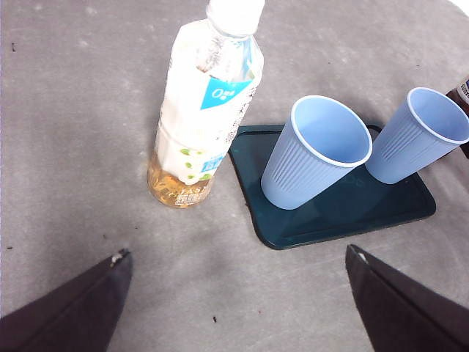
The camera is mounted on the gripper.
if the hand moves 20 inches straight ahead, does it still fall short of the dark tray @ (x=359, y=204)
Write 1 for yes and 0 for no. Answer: 0
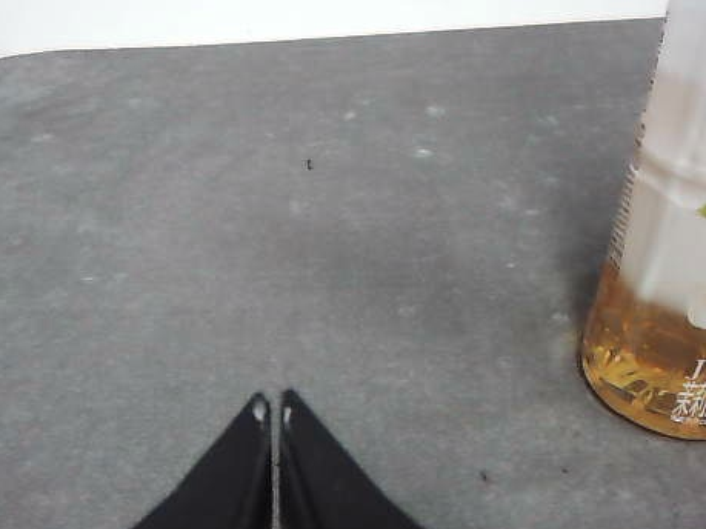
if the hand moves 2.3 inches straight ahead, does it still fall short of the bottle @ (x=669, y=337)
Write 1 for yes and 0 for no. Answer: 1
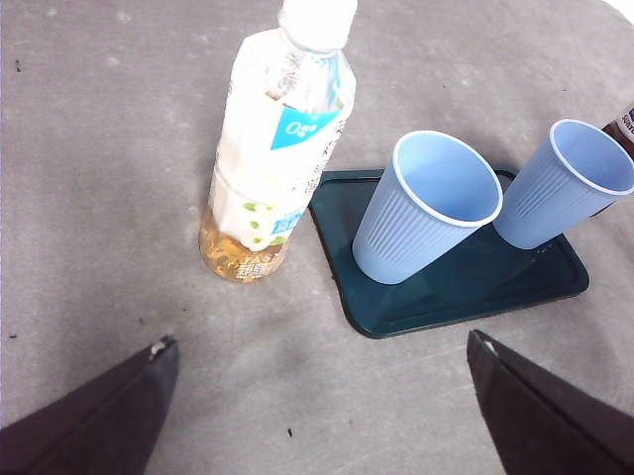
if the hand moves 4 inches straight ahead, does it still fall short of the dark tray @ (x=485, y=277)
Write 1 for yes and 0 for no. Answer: 1
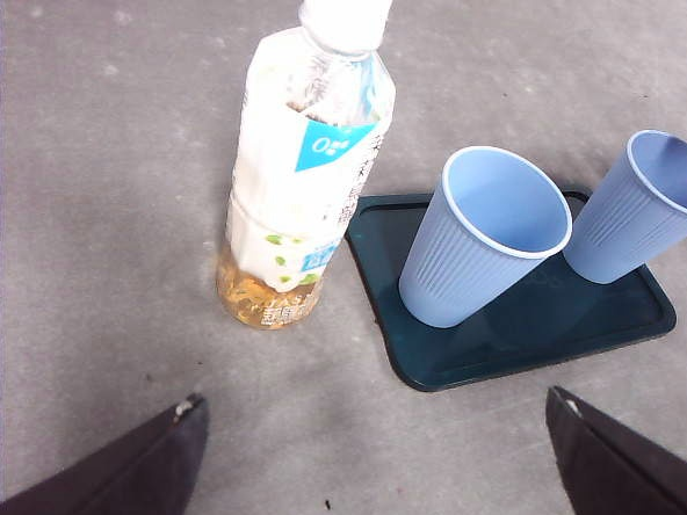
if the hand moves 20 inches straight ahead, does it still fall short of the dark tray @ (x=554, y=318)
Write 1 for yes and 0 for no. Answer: 0
